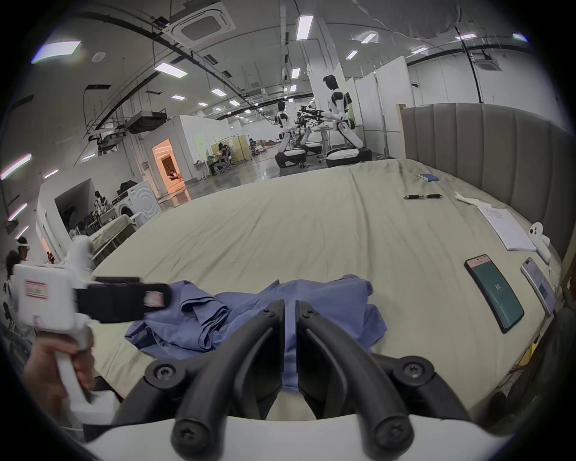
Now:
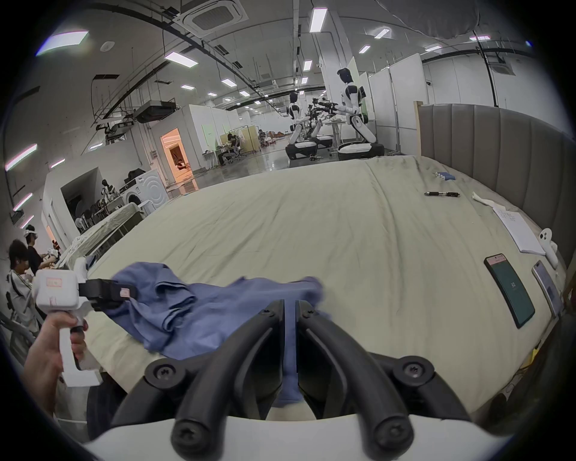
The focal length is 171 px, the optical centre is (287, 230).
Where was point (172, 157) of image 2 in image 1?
[164, 167]
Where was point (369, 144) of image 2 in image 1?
[356, 149]
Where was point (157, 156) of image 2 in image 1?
[149, 167]
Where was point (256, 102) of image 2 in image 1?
[247, 111]
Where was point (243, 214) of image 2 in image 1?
[225, 226]
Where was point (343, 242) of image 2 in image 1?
[314, 251]
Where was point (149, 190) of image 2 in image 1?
[141, 202]
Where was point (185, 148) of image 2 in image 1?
[177, 158]
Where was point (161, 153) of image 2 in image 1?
[153, 164]
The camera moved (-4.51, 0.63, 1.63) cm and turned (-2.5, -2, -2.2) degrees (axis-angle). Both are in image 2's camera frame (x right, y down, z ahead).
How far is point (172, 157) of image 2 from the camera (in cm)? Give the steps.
In image 1: (164, 167)
Lens distortion: too large to triangulate
Depth ≈ 621.8 cm
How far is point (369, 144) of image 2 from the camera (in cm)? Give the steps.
In image 1: (356, 149)
Lens distortion: too large to triangulate
Depth ≈ 211.5 cm
